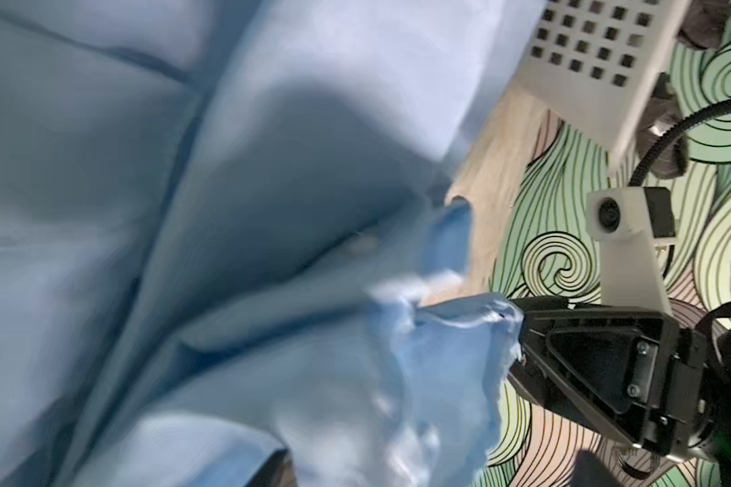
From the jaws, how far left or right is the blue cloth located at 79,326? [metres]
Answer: left: 0.077 metres
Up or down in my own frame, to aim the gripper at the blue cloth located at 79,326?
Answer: up
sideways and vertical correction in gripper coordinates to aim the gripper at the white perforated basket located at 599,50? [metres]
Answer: right: 0.098 metres and up: 0.047 metres
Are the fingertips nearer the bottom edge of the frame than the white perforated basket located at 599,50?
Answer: yes
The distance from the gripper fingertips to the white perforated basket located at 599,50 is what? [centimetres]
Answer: approx. 23.3 centimetres
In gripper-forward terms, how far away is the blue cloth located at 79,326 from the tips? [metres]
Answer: approx. 0.019 metres
